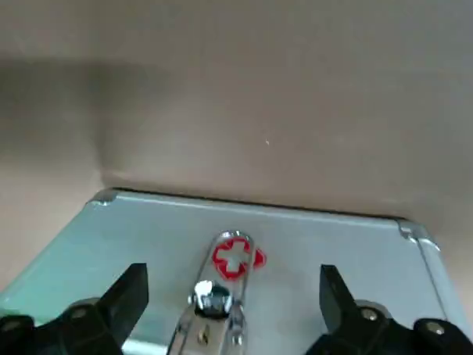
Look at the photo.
fingers to the red-cross latch at pixel 238,258 forward along the gripper's pointing direction ... 2 centimetres
